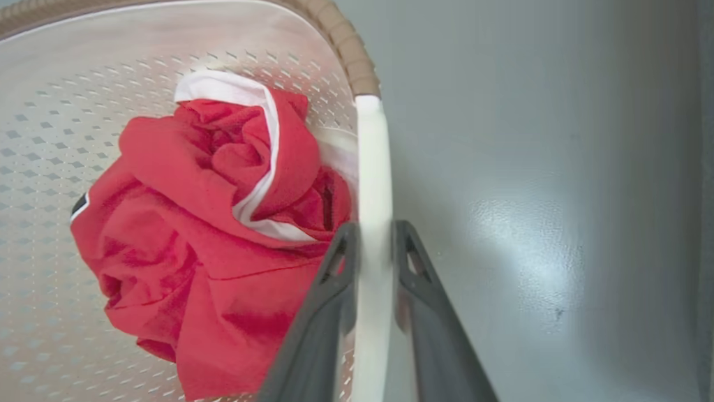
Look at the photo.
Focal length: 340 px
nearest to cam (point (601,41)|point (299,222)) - point (299,222)
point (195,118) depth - 8in
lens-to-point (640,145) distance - 8in
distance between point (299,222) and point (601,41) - 9in
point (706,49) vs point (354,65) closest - point (354,65)
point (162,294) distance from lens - 8in
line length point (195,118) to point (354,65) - 5in
